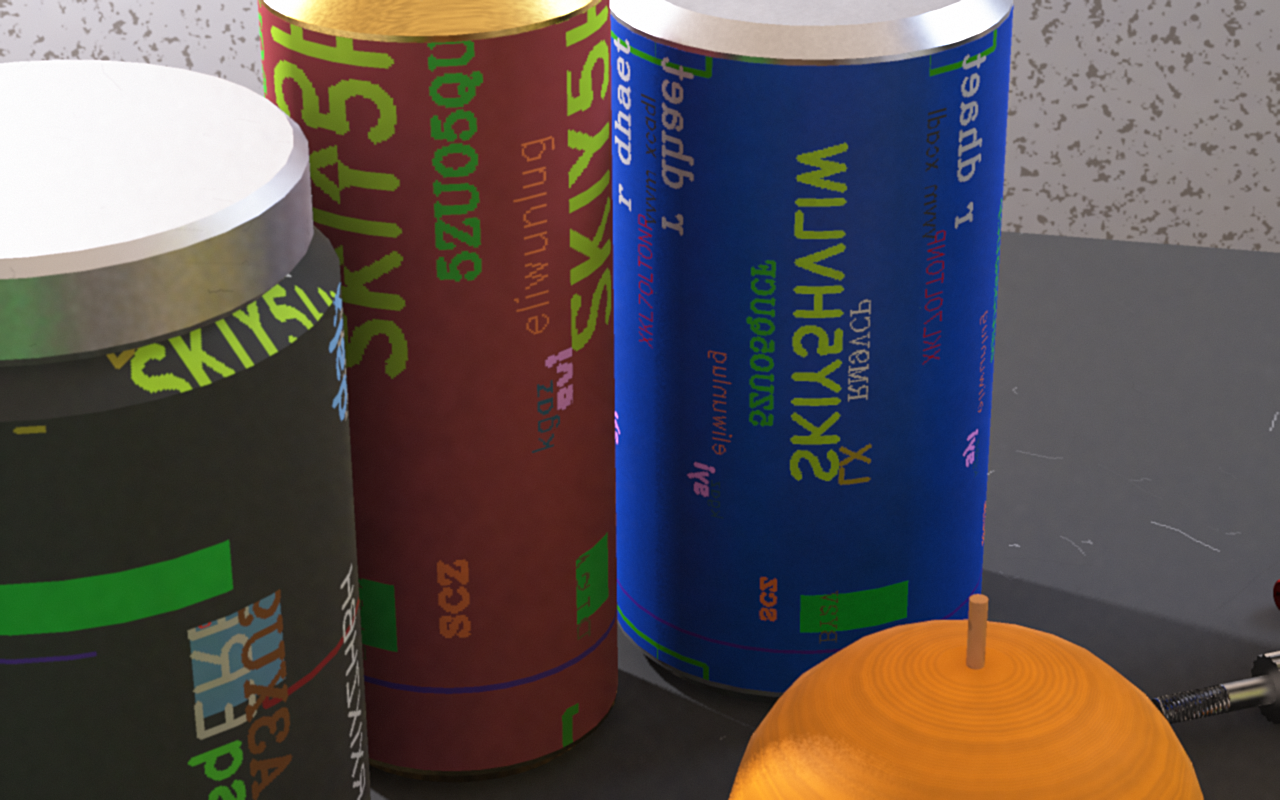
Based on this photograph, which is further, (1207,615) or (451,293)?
(1207,615)

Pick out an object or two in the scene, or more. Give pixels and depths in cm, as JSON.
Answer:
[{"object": "bolt", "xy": [1229, 695], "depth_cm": 47.2}]

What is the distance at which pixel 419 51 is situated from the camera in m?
0.403

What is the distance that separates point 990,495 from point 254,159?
0.216 m

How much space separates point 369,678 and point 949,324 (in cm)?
11.0

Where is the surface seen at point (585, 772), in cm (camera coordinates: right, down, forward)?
(-0.9, 6.2, 46.6)

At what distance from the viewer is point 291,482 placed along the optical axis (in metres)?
0.381

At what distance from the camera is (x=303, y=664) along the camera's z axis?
394mm

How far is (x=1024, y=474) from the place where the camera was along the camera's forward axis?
0.559 m

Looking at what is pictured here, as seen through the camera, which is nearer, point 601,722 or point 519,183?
point 519,183

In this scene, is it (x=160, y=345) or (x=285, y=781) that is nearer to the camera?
(x=160, y=345)

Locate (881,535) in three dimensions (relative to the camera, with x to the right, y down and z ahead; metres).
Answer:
(0.040, 0.022, 0.467)

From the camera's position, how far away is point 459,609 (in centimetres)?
44.4

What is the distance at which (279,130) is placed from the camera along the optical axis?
38.9 centimetres

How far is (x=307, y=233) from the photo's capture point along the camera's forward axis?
1.261 feet

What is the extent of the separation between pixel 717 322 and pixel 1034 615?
98 mm

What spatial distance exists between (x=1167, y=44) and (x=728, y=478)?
1.326 ft

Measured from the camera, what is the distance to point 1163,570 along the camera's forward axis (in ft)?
1.721
